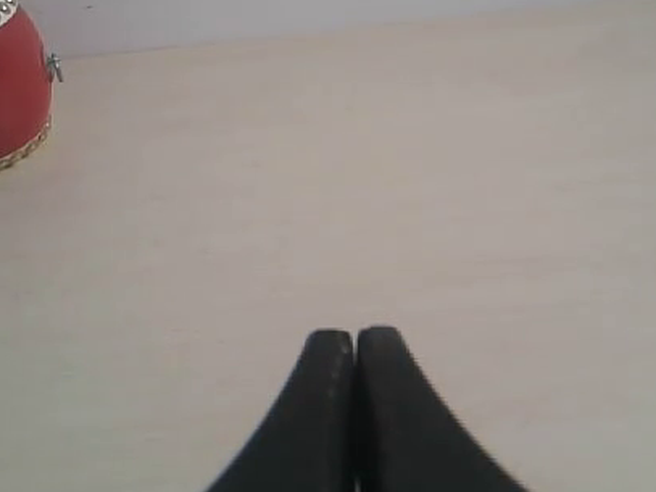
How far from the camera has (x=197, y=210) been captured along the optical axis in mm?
472

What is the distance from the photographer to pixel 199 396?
1.187 ft

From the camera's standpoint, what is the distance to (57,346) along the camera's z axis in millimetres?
393

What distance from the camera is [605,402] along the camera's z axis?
342mm

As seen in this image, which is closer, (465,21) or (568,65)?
(568,65)

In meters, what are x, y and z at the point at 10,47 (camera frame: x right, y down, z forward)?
(-0.197, -0.123, 0.489)

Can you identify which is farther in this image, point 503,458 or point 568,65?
point 568,65

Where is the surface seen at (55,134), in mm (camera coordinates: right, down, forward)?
(-191, -78, 557)

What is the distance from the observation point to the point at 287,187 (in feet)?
1.588

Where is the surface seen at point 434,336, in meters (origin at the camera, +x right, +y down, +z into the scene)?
(0.050, 0.042, 0.378)

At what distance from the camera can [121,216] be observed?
47.3 centimetres

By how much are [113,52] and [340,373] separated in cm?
62.1

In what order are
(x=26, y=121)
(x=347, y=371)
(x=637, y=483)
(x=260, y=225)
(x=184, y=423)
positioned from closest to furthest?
(x=347, y=371), (x=637, y=483), (x=184, y=423), (x=260, y=225), (x=26, y=121)

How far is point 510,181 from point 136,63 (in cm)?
33.4

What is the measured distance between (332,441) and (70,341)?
33.2 cm

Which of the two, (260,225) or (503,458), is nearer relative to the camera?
(503,458)

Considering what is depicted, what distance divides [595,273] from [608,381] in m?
0.071

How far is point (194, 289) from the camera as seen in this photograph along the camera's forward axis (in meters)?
0.417

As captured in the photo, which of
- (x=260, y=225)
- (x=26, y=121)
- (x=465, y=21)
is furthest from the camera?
(x=465, y=21)

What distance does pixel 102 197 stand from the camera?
489 mm

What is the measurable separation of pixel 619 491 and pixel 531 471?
3.3 cm

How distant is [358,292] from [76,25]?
393mm

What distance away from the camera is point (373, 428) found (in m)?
0.094
